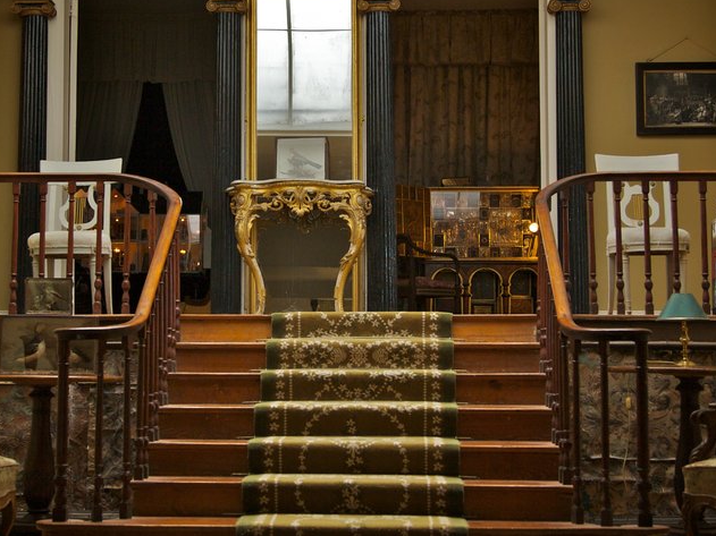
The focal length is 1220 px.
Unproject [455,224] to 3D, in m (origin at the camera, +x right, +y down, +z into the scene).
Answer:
(1.00, -0.44, 12.53)

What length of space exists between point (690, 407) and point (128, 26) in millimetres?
7940

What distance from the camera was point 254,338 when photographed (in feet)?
22.9

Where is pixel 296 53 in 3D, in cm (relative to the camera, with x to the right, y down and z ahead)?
(-45, -158, 905)

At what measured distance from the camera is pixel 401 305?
10.8 m

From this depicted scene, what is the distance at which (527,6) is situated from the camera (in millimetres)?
13469

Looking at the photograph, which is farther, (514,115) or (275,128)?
(514,115)

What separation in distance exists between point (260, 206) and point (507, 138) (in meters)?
5.73

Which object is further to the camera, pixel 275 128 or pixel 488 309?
pixel 488 309

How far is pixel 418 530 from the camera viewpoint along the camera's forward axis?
5166 millimetres

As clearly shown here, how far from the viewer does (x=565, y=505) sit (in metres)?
5.46

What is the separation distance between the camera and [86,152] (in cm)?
1219

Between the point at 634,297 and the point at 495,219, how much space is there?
3559 mm

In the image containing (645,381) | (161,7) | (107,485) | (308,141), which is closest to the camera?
(645,381)

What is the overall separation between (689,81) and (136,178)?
451cm

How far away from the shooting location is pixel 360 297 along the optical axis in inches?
353

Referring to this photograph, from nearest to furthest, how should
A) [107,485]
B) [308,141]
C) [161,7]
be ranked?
[107,485] → [308,141] → [161,7]

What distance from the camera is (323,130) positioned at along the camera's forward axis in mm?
8964

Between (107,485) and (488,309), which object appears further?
(488,309)

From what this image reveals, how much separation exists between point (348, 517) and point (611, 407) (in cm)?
215

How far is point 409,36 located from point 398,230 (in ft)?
8.31

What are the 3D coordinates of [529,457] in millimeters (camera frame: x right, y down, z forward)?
(800, 885, 5730)

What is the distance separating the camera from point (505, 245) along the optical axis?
1249 cm
